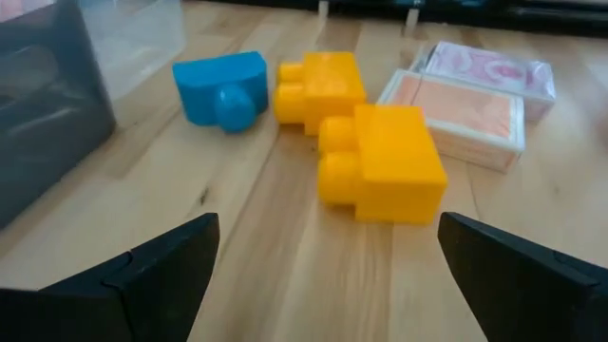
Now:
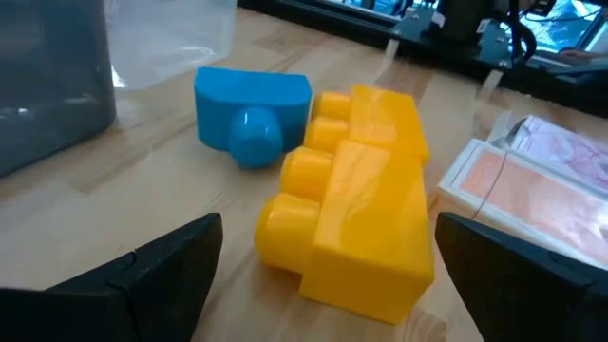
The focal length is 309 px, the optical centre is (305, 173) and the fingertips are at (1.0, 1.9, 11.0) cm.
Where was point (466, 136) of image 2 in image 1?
[394, 70]
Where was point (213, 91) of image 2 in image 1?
[191, 80]
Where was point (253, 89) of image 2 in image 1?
[220, 71]
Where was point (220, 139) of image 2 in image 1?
[208, 116]
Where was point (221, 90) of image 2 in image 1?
[197, 78]
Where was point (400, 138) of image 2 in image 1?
[350, 88]
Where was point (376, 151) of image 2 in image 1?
[334, 102]
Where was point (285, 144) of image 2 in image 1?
[257, 108]
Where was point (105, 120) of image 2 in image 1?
[110, 124]
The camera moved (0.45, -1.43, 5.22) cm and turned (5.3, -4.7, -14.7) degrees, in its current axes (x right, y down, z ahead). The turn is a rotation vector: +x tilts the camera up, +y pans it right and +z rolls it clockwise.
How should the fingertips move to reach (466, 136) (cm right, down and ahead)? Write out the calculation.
In image 1: (394, 70)
Lens distortion: small
Corrected for the turn = (394, 70) rotated by (-5.3, 4.7, 14.7) degrees = (440, 127)
Parallax in x = 440 − 466 = -26 px
Pixels from centre = 440 − 305 = 135 px
Depth = (focal length × move right − pixels from centre × move ahead) / parallax = (309 × 0.45 − 135 × 5.22) / (-26) = (139.05 − 704.7) / (-26) = -565.65 / (-26) = 21.8 cm
Right of the camera ≈ 11.5 cm
Down from the camera ≈ -2.7 cm
From the fingertips = (right, down, depth) − fingertips = (11.5, -2.7, 21.8) − (1.0, 1.9, 11.0) = (10.5, -4.6, 10.8) cm
Would closing now pinch that exact spot? no
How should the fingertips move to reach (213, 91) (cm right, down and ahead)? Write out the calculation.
In image 1: (191, 80)
Lens distortion: small
Corrected for the turn = (191, 80) rotated by (-5.3, 4.7, 14.7) degrees = (243, 91)
Parallax in x = 243 − 213 = 30 px
Pixels from centre = 243 − 305 = -62 px
Depth = (focal length × move right − pixels from centre × move ahead) / parallax = (309 × 0.45 − (-62) × 5.22) / 30 = (139.05 − (-323.64)) / 30 = 462.69 / 30 = 15.4 cm
Right of the camera = (x − centre x) × depth / focal length = (213 − 305) × 15.4 / 309 = -4.6 cm
Down from the camera = (y − centre y) × depth / focal length = (91 − 173) × 15.4 / 309 = -4.1 cm
From the fingertips = (right, down, depth) − fingertips = (-4.6, -4.1, 15.4) − (1.0, 1.9, 11.0) = (-5.6, -6.0, 4.4) cm
Would closing now pinch that exact spot? no
